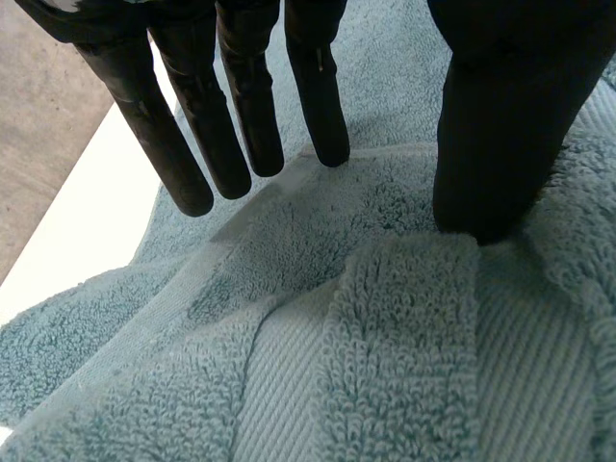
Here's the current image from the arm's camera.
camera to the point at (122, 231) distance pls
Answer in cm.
36.0 centimetres
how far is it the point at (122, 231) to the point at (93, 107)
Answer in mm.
324 millimetres
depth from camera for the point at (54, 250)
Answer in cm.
42.6 centimetres
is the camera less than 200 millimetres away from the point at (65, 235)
No
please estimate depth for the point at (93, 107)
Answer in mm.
573 millimetres
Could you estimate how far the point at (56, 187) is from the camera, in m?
0.526 metres
